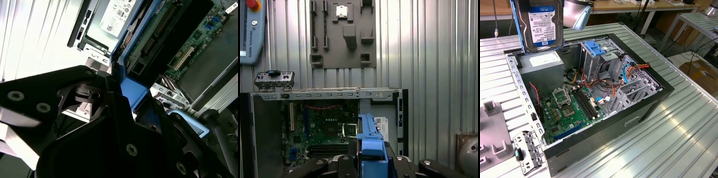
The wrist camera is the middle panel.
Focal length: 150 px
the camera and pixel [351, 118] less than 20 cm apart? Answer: no
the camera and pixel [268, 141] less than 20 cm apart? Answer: no
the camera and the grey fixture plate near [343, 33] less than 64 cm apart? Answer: yes
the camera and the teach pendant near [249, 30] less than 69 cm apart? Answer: yes
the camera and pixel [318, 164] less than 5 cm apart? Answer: no
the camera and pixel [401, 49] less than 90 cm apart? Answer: yes
